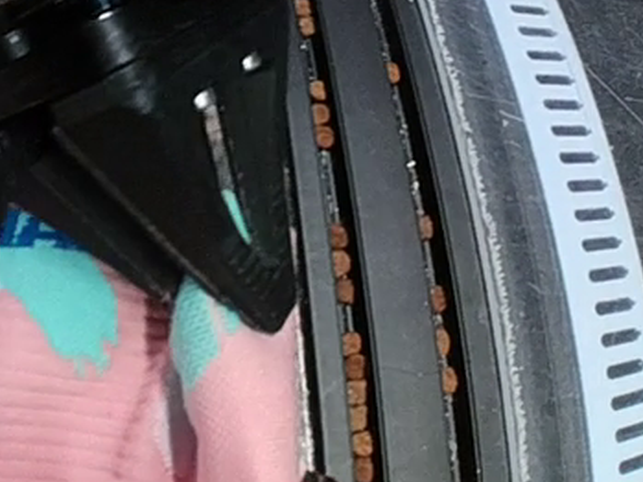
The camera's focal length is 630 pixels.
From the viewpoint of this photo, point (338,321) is 19cm away.
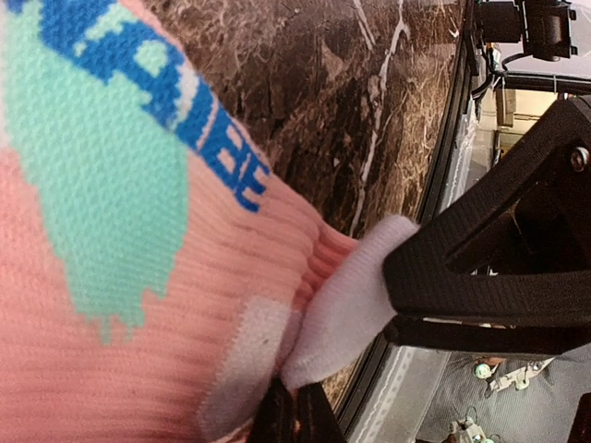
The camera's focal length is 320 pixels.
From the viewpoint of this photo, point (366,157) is 13cm away.
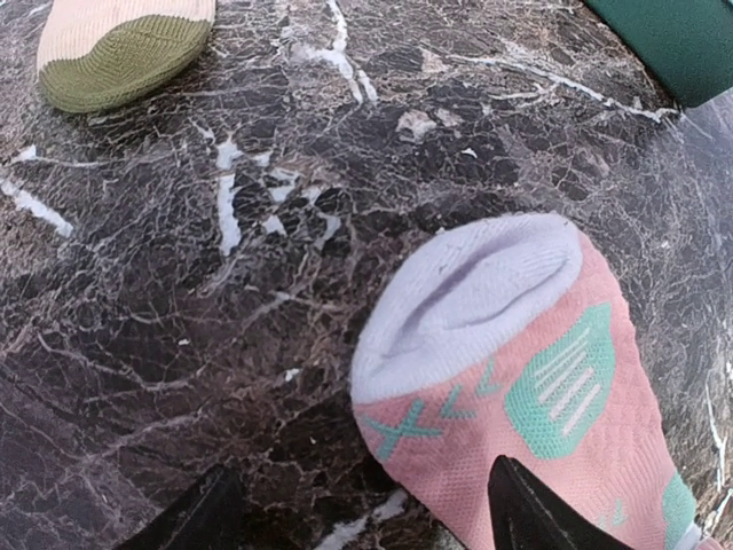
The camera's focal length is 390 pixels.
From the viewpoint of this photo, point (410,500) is 10cm away.
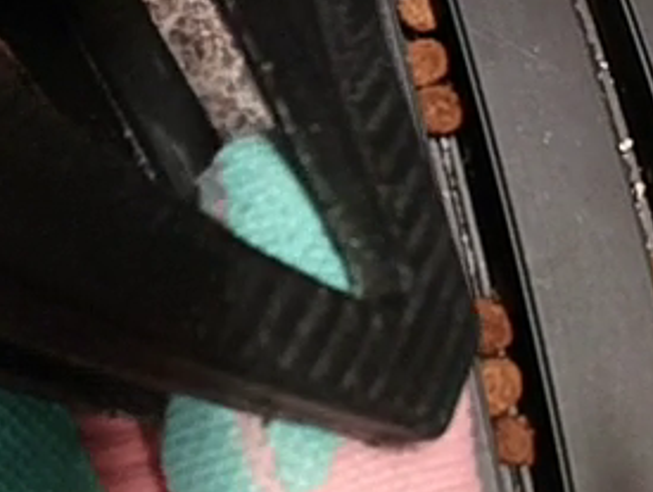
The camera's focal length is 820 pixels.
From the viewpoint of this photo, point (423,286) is 7cm away.
